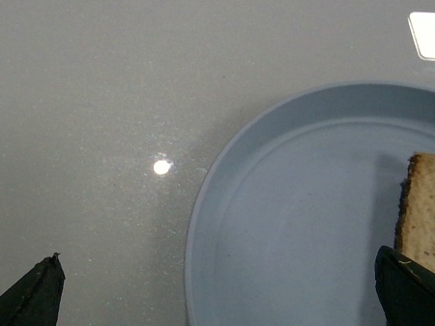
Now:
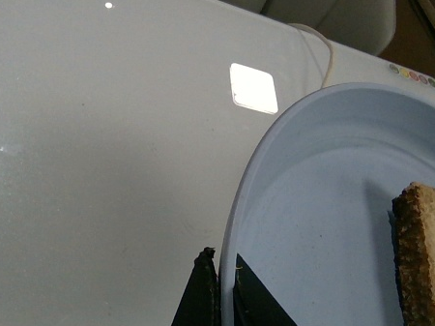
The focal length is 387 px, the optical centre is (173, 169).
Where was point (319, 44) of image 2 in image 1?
out of view
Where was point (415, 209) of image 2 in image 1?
moved
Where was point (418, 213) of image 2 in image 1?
moved
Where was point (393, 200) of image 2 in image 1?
moved
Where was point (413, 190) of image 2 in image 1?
moved
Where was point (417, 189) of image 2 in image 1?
moved
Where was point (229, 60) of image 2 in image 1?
out of view
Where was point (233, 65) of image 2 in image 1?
out of view
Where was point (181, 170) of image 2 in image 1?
out of view
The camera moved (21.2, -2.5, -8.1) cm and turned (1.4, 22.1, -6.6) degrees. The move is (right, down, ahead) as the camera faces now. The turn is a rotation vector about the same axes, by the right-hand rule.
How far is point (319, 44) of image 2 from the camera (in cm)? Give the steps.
Match in image 1: out of view, so can't triangulate
Depth ~ 67.8 cm
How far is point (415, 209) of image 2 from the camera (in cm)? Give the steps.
Match in image 1: it moved, so can't triangulate
Depth ~ 15.0 cm
